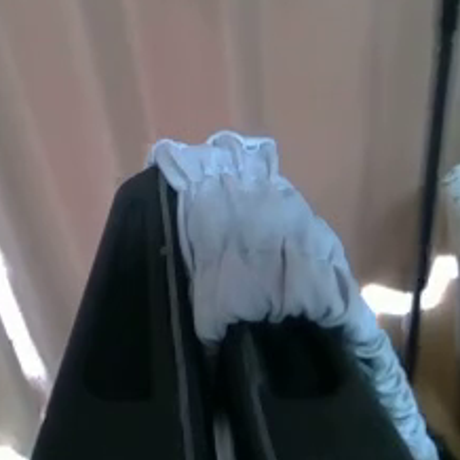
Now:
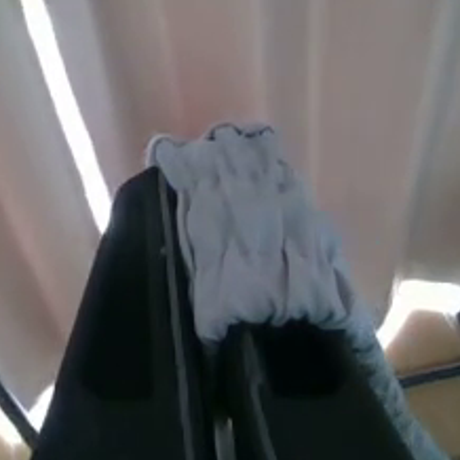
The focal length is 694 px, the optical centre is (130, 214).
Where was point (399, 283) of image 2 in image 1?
hidden
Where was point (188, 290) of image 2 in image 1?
on the gripper
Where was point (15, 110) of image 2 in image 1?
out of view
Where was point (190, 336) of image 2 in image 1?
on the gripper
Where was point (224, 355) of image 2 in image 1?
on the gripper
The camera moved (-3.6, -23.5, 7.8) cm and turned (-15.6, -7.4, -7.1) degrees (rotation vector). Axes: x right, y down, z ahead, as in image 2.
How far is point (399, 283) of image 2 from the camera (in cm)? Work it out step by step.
Match in image 1: hidden, so can't triangulate
Depth ≈ 116.9 cm
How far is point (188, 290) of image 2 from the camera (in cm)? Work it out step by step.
Match in image 1: it moves with the camera, so can't triangulate
Depth ≈ 9.1 cm
